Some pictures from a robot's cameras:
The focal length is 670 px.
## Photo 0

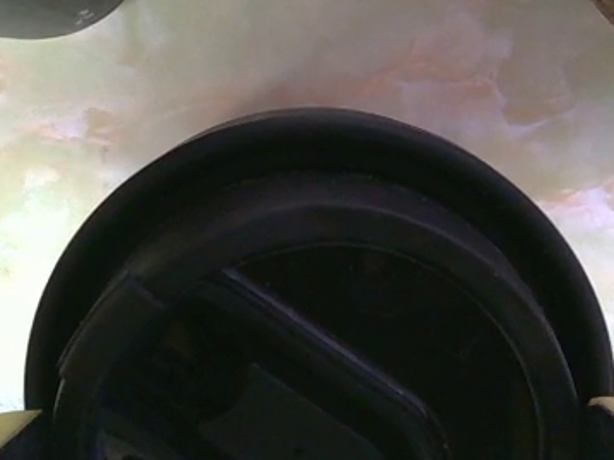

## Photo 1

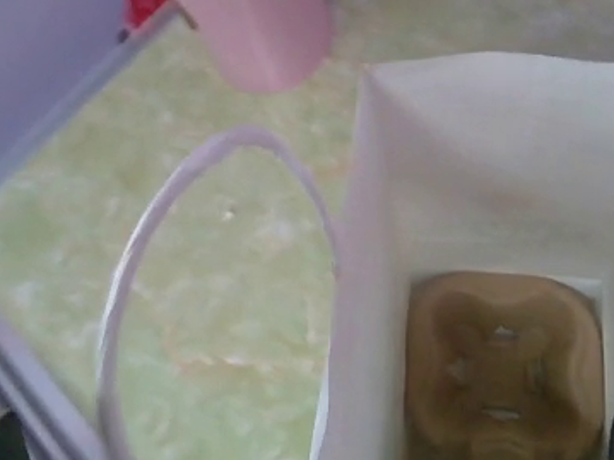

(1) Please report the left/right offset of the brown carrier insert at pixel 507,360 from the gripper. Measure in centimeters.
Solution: 12.0 centimetres to the right
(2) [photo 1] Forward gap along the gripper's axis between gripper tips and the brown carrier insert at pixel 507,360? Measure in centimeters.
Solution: About 25.0 centimetres
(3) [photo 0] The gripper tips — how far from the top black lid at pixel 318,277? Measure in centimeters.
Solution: About 2.5 centimetres
